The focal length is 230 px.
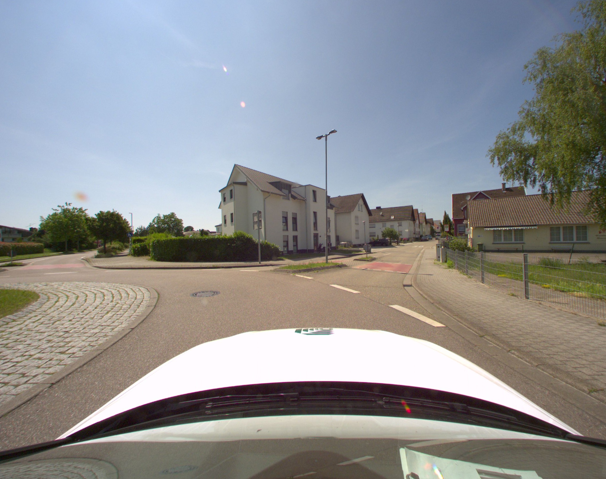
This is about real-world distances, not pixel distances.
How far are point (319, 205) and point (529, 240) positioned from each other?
928 inches

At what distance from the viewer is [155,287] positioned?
804 cm

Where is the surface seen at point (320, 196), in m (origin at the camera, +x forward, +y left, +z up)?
(31.78, -2.45, 5.72)

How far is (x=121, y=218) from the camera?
114 feet

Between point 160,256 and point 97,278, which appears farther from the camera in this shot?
point 160,256

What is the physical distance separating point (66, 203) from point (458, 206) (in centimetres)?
8022

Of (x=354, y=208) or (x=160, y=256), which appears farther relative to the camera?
(x=354, y=208)

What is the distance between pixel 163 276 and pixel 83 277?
182 inches

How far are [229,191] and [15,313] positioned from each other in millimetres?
25029

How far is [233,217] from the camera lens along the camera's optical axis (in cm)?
2772

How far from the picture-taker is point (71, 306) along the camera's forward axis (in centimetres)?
563

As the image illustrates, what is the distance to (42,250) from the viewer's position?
59.6m

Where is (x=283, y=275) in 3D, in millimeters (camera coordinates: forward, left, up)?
(10440, 853, -1565)

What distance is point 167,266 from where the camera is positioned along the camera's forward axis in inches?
644

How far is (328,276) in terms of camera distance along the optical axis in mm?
10084

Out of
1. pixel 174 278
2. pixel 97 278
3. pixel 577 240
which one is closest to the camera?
pixel 174 278

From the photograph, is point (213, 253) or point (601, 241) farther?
point (601, 241)

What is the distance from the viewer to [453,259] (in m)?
13.9

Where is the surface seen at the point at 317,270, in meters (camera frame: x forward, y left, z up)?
(11.92, -0.78, -1.58)

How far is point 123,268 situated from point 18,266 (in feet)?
41.8

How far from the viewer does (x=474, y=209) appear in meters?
29.1

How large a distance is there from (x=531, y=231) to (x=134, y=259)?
139 feet

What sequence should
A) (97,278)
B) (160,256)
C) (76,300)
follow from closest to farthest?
(76,300), (97,278), (160,256)
